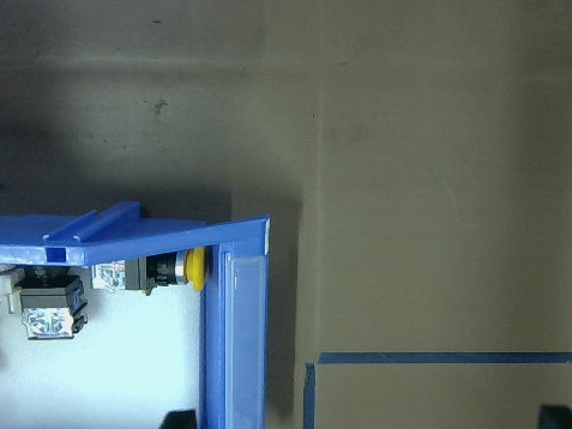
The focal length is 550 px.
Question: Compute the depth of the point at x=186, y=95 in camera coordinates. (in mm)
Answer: 427 mm

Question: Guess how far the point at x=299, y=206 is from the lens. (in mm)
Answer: 442 mm

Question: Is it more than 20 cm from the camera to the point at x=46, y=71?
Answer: yep

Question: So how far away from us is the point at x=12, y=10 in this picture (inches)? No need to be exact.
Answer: 17 in

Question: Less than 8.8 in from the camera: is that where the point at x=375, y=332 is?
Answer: nope

